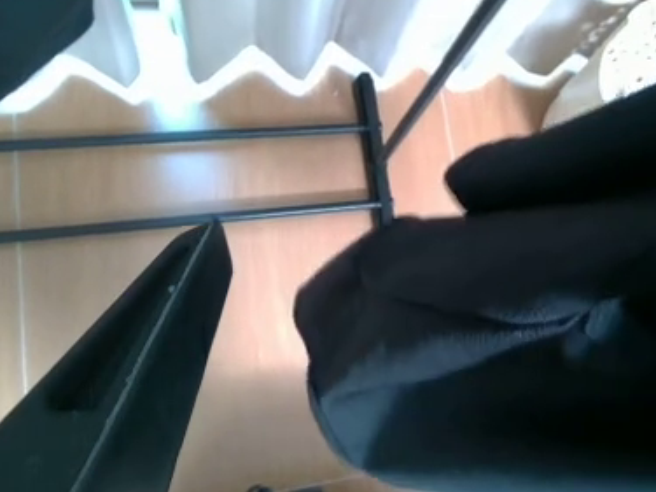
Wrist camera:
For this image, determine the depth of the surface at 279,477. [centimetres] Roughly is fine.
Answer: Maybe 104 cm.
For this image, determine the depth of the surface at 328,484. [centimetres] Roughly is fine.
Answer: Maybe 105 cm.
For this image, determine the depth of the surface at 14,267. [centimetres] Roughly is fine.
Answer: Maybe 105 cm.
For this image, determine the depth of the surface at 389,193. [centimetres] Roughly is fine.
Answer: Maybe 117 cm.
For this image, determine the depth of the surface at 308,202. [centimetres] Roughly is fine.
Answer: Maybe 117 cm.
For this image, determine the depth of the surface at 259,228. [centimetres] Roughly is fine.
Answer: Maybe 114 cm.
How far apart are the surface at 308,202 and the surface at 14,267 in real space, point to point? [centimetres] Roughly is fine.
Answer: My estimate is 52 cm.
